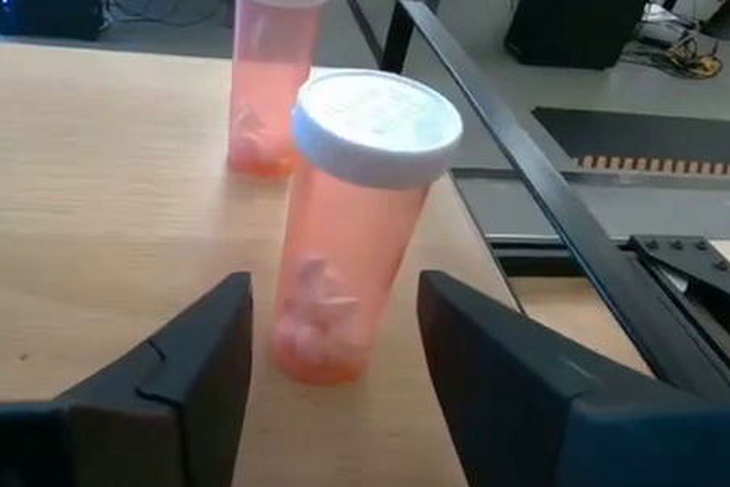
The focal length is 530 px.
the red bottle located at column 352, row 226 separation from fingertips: 2.7 centimeters
